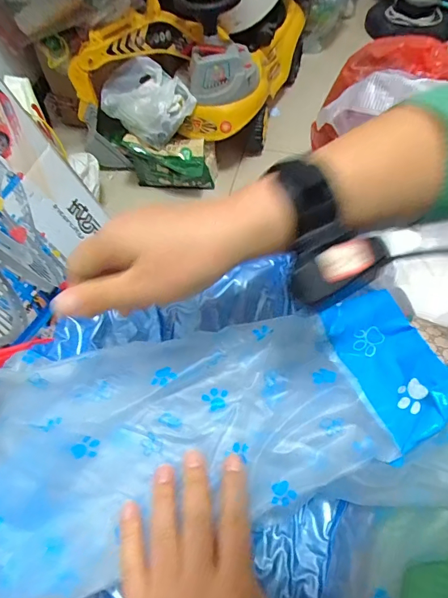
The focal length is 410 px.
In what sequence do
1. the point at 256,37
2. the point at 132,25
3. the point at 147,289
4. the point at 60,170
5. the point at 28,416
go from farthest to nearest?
1. the point at 256,37
2. the point at 132,25
3. the point at 60,170
4. the point at 28,416
5. the point at 147,289

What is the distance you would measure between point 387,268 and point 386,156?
37.3cm

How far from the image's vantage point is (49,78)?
1010 mm

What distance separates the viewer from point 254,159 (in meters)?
1.086

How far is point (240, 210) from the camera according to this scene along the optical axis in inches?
9.82

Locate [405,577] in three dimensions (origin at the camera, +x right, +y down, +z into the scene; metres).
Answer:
(0.109, 0.167, 0.247)

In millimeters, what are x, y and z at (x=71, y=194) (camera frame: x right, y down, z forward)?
(-269, -183, 723)

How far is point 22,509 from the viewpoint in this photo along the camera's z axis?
0.974 feet

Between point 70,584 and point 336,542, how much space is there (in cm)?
18.6

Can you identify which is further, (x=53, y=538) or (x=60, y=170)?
(x=60, y=170)

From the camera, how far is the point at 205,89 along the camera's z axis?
0.906m

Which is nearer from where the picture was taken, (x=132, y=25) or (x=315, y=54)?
(x=132, y=25)

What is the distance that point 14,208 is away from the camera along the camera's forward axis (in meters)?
0.632

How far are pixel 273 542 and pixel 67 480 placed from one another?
0.528 ft

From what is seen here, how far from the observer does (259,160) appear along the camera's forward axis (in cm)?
109.2

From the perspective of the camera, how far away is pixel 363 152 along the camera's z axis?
26.1 centimetres

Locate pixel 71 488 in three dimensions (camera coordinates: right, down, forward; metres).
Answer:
(-0.113, 0.140, 0.303)

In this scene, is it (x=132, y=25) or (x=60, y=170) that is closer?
(x=60, y=170)

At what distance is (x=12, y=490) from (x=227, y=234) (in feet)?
0.794

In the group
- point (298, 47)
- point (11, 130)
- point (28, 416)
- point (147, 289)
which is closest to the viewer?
point (147, 289)

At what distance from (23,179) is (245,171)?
0.602 m

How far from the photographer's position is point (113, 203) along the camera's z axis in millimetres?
1051

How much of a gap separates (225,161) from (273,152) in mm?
151
